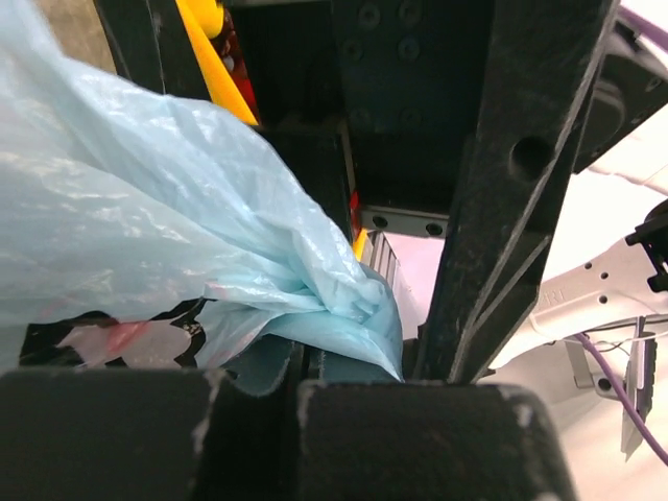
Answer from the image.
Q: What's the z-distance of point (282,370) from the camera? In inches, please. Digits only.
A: 3.1
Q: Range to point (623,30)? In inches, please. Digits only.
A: 7.3
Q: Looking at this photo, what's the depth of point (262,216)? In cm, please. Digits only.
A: 11.7
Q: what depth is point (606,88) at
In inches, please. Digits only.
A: 6.6
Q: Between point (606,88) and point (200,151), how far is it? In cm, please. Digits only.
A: 16.4
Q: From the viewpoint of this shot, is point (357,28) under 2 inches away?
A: no
